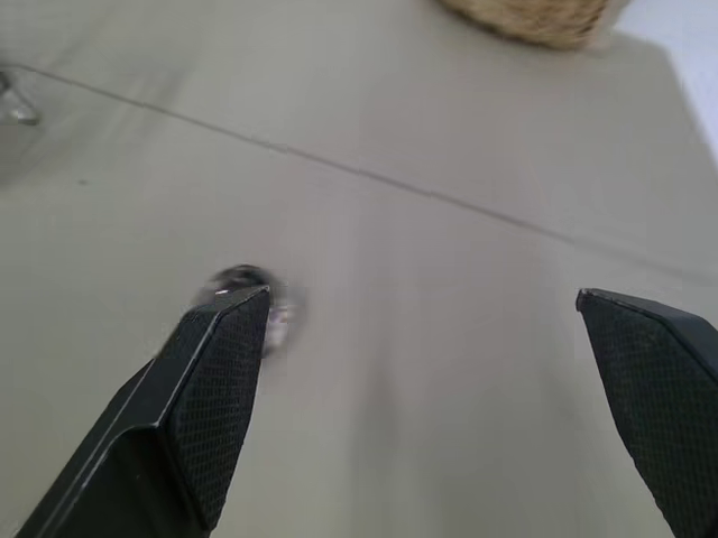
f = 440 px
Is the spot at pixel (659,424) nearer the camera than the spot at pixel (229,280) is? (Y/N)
Y
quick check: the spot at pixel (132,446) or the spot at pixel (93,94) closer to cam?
The spot at pixel (132,446)
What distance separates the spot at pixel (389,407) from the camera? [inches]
7.9 in
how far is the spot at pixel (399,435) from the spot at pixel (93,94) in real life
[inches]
10.9 in
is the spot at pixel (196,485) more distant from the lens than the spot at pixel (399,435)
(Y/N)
N
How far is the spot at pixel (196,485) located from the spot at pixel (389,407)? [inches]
5.7 in
